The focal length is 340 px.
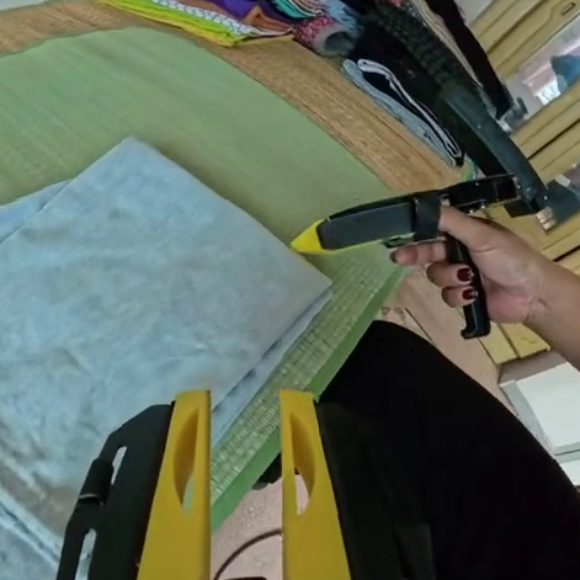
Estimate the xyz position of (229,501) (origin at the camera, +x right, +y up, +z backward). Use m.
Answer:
(-0.054, -0.193, -0.274)

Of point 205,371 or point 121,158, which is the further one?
point 121,158

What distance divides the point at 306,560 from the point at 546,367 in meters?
2.499

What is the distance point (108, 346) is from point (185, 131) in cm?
44.4

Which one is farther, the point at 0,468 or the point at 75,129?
the point at 75,129

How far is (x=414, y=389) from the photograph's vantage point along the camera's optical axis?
42.4 centimetres

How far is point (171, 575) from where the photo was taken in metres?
0.049

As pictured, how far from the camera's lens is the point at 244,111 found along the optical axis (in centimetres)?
70.6

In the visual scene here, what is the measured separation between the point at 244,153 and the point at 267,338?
1.276 feet

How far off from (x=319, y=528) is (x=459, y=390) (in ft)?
1.407

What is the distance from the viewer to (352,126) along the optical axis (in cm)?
92.0

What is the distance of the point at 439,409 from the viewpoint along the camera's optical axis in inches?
15.90

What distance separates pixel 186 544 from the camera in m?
0.057

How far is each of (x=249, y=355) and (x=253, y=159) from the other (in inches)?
15.75

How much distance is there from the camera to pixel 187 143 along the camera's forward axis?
0.564 meters

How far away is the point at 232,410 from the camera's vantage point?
0.317 metres

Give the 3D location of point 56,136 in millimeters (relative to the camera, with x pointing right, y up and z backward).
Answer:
(-346, 274, -461)

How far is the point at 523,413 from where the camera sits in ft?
6.944

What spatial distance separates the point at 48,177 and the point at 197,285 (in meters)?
0.285

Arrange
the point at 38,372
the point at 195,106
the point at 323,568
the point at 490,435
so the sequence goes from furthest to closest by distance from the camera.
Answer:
the point at 195,106 → the point at 490,435 → the point at 38,372 → the point at 323,568

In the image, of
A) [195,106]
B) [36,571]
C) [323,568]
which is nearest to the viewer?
[323,568]

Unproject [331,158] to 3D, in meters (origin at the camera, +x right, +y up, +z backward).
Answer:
(0.091, 0.285, -0.741)
